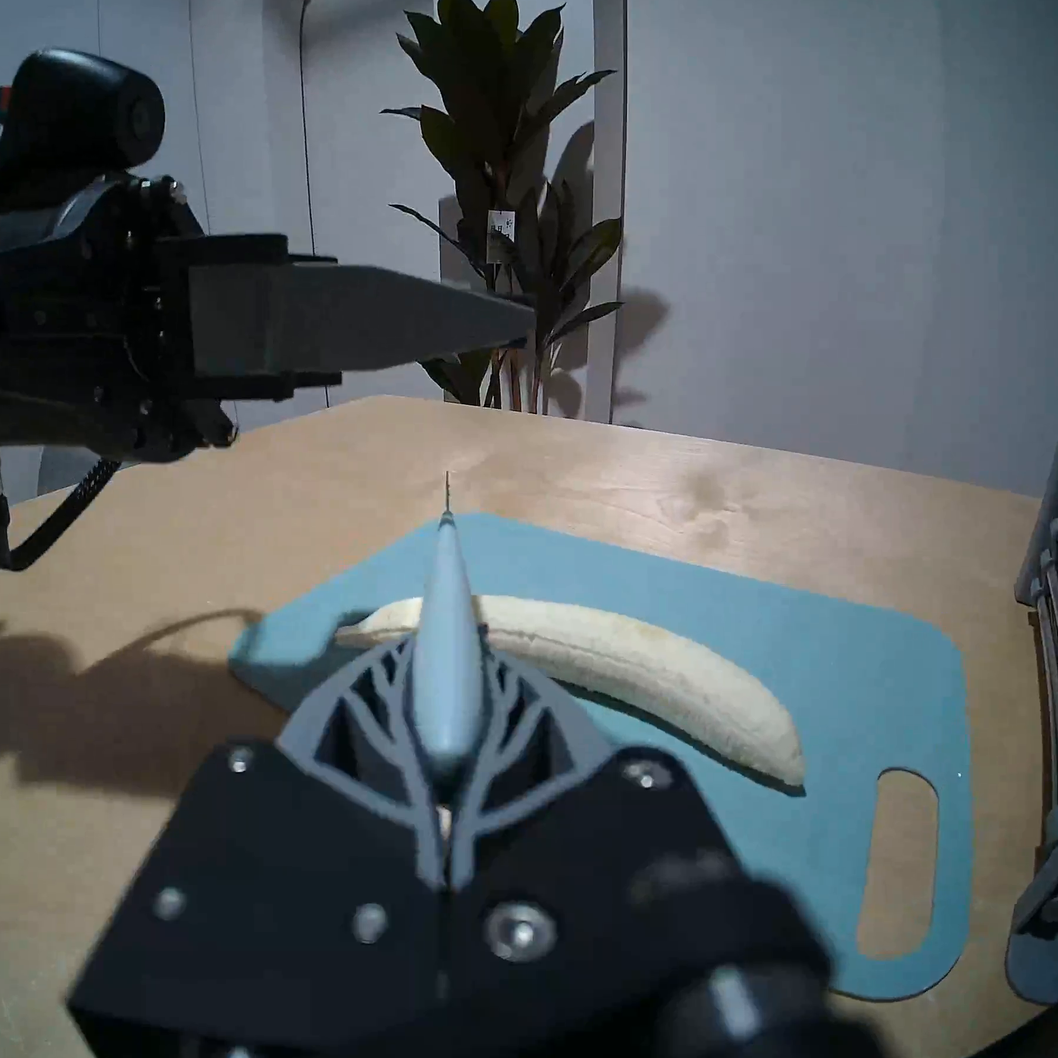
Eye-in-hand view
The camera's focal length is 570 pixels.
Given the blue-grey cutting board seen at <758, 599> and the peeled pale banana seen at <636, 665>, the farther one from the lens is the blue-grey cutting board.
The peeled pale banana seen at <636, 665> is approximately 2.9cm in width.
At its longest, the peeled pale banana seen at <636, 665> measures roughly 12.0cm.
